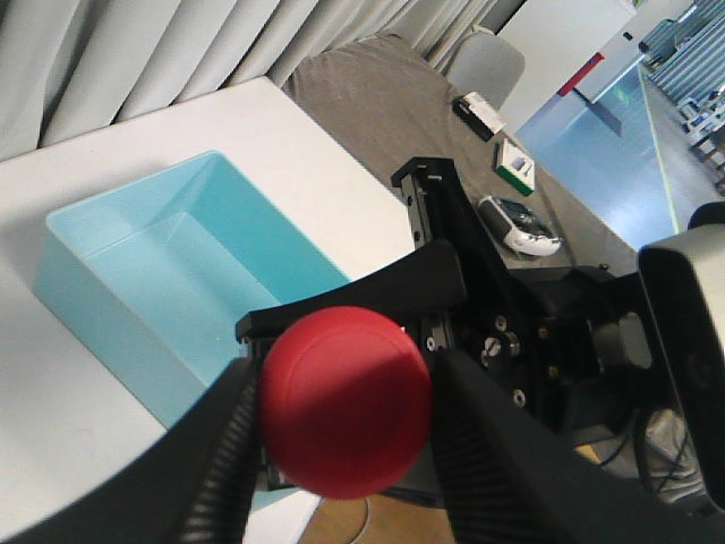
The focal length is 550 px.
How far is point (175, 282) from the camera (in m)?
0.628
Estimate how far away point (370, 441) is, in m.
0.110
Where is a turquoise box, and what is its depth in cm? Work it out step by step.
Position in the image: (154, 263)
Edges: (92, 352), (256, 189)
Size in pixels = sqrt((256 - 92)^2 + (352 - 189)^2) = 231 px
Actual size: about 24.7 cm
Distance = focal length * actual size / size in pixels = 550 * 24.7 / 231 = 58.8 cm
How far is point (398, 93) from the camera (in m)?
1.385
